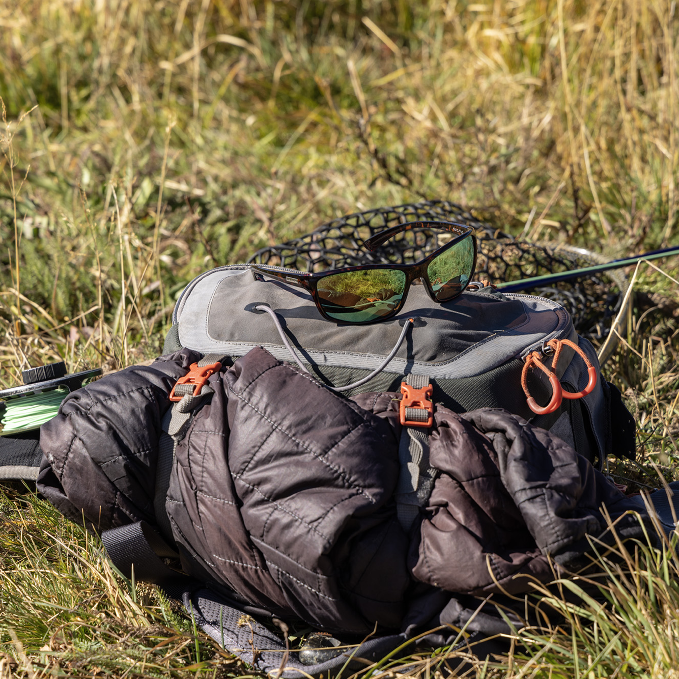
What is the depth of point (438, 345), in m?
1.702
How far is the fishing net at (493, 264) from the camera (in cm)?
197.8
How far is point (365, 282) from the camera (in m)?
1.697
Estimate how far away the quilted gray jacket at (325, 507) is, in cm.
161.8
